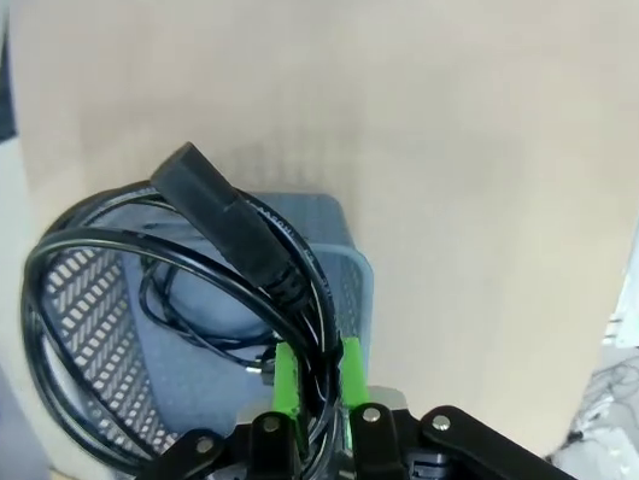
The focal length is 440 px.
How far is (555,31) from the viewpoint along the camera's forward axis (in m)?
0.30

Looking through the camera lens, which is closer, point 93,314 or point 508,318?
point 93,314

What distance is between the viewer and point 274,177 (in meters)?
0.35

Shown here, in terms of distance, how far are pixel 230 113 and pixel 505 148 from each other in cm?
22.7

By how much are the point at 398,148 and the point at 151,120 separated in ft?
0.67

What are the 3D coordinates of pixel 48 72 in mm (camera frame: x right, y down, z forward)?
(-236, -148, 312)

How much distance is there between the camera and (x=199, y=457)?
9.2cm

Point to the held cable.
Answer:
(203,189)

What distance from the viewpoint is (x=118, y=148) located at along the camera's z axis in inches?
13.45

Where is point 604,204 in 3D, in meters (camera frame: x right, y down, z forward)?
(0.273, -0.037, 0.358)

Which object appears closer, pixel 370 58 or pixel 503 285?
pixel 370 58

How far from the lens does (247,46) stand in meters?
0.31

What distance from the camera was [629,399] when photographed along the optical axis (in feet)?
5.22

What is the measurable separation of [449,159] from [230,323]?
24.8 centimetres

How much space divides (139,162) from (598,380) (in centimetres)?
190.6

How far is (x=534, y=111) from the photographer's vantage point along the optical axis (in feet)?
1.07

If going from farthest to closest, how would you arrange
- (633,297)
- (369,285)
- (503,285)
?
(633,297), (503,285), (369,285)

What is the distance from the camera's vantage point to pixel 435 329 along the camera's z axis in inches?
16.21
